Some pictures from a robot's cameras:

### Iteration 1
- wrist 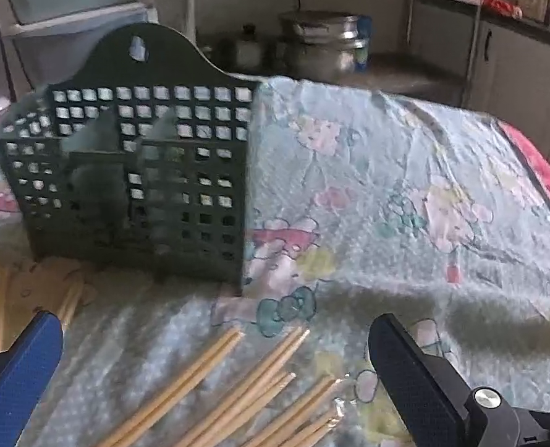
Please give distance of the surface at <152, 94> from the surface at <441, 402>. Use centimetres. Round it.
25cm

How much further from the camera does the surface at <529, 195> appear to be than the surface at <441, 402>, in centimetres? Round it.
31cm

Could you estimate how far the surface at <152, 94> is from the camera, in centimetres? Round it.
25cm

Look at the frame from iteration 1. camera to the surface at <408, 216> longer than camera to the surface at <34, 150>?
Yes

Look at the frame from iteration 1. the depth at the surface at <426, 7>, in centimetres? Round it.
136cm


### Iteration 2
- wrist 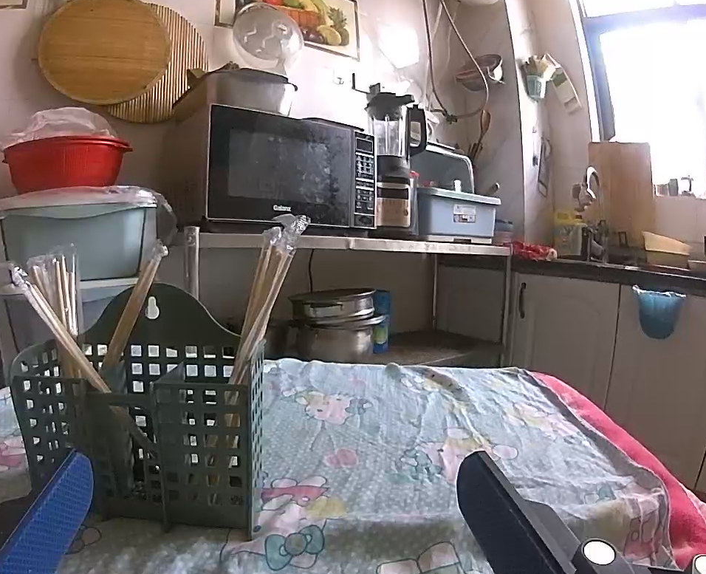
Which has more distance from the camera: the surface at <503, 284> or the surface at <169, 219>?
The surface at <503, 284>

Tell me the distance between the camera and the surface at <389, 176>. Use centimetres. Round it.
123cm

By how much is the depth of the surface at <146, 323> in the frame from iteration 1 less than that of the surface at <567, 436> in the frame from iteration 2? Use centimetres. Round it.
21cm

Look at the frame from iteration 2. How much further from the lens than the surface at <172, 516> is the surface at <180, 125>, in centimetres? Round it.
73cm

